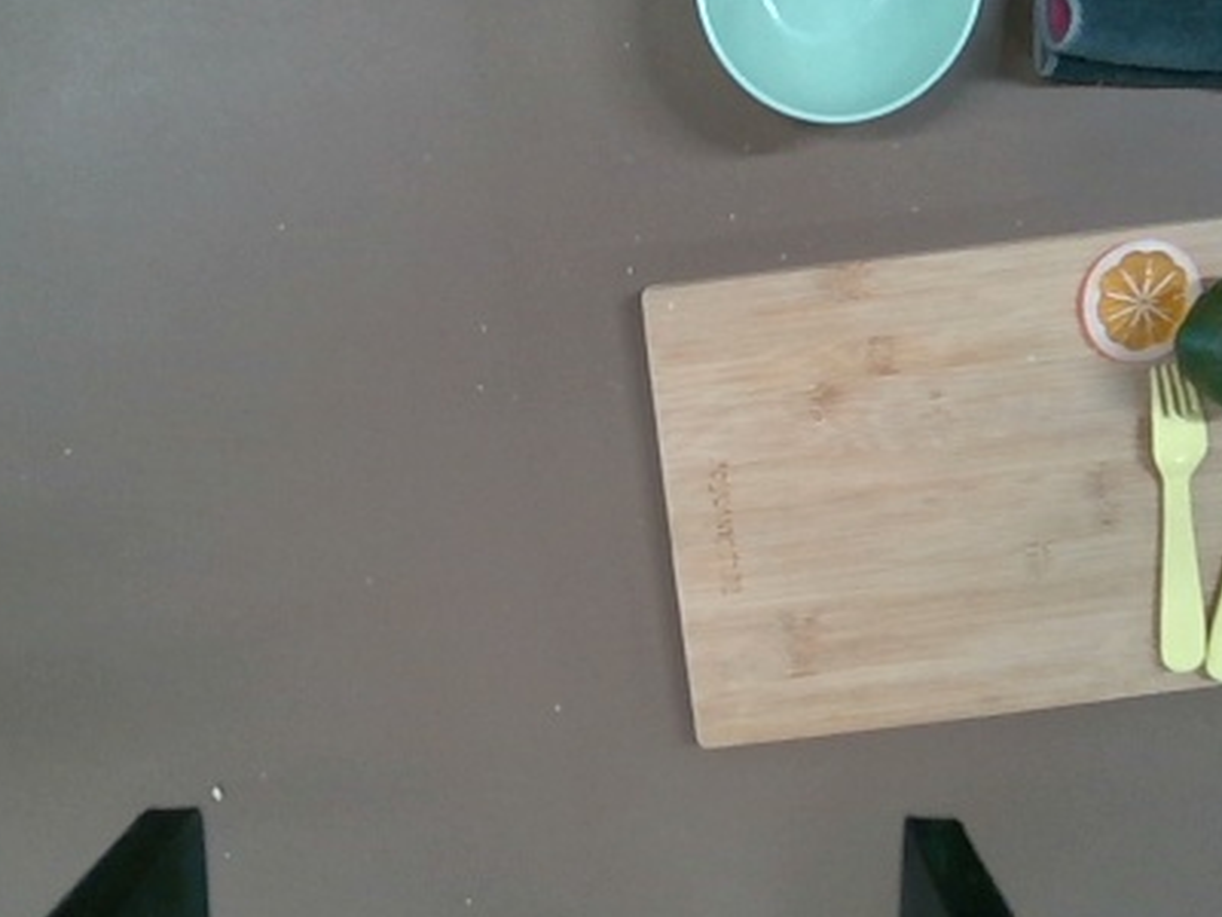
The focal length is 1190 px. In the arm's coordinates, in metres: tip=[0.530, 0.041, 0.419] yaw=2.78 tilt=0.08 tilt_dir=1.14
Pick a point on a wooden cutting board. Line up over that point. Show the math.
Wooden cutting board: at (911, 484)
Spot straight below the gripper: (616, 367)
Offset right in the picture ≈ 0.144 m
Offset up in the picture ≈ -0.058 m
Picture right, in the arm's axes = (cos(yaw), sin(yaw)) = (cos(2.78), sin(2.78)) = (-0.935, 0.354)
Picture up, in the arm's axes = (-sin(yaw), cos(yaw)) = (-0.354, -0.935)
Move = offset right × picture right + offset up × picture up = 0.144 × (-0.935, 0.354) + (-0.058) × (-0.354, -0.935) = (-0.114, 0.105) m
Target = tip + move = (0.530, 0.041) + (-0.114, 0.105) = (0.416, 0.146) m
Length of the move = √((-0.114)² + 0.105²) = 0.155 m
Lined up before the move (within 0.02 m)? 0.155 ≥ 0.02, so no
